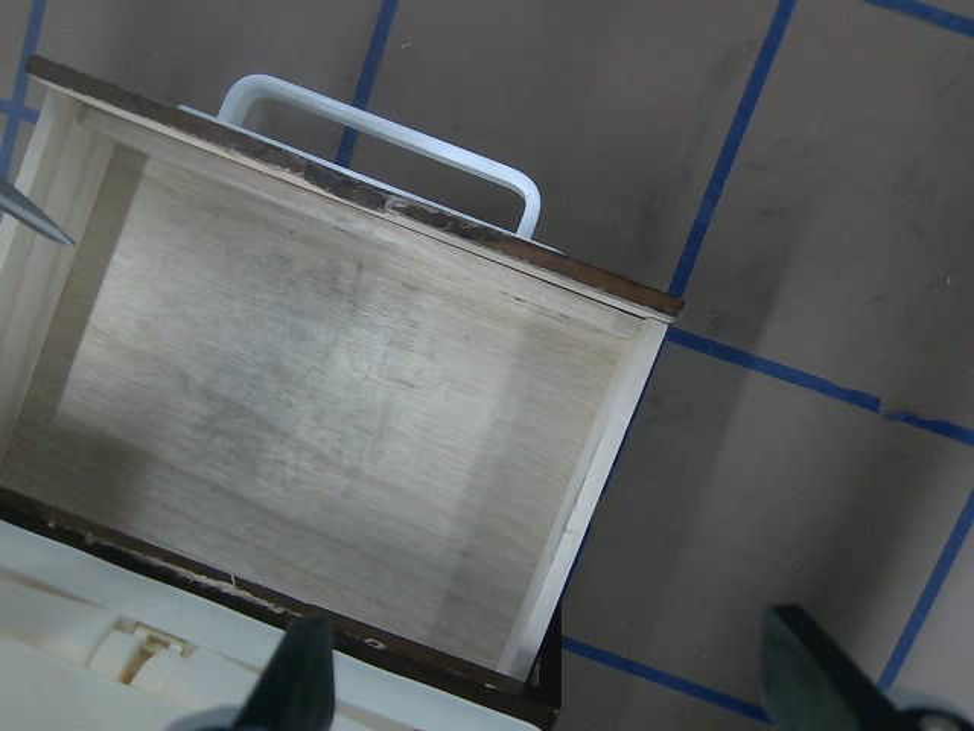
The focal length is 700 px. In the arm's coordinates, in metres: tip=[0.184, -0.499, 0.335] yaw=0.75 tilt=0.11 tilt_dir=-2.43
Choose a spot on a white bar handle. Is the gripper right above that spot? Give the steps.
White bar handle: pixel (254, 87)
Spot straight below the gripper: (557, 435)
Offset right in the picture ≈ -0.148 m
Offset up in the picture ≈ 0.183 m
Picture right, in the arm's axes = (cos(yaw), sin(yaw)) = (cos(0.75), sin(0.75)) = (0.732, 0.682)
Picture up, in the arm's axes = (-sin(yaw), cos(yaw)) = (-0.682, 0.732)
Move = offset right × picture right + offset up × picture up = -0.148 × (0.732, 0.682) + 0.183 × (-0.682, 0.732) = (-0.233, 0.033) m
Goal = tip + move = (0.184, -0.499) + (-0.233, 0.033) = (-0.049, -0.466) m
Length of the move = √((-0.233)² + 0.033²) = 0.235 m
Lined up (within 0.02 m)? 0.235 ≥ 0.02, so no
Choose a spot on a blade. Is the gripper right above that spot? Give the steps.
Blade: pixel (15, 204)
Spot straight below the gripper: (557, 435)
Offset right in the picture ≈ -0.212 m
Offset up in the picture ≈ 0.116 m
Picture right, in the arm's axes = (cos(yaw), sin(yaw)) = (cos(0.75), sin(0.75)) = (0.732, 0.682)
Picture up, in the arm's axes = (-sin(yaw), cos(yaw)) = (-0.682, 0.732)
Move = offset right × picture right + offset up × picture up = -0.212 × (0.732, 0.682) + 0.116 × (-0.682, 0.732) = (-0.234, -0.060) m
Goal = tip + move = (0.184, -0.499) + (-0.234, -0.060) = (-0.050, -0.559) m
Length of the move = √((-0.234)² + (-0.060)²) = 0.242 m
Lined up (within 0.02 m)? 0.242 ≥ 0.02, so no
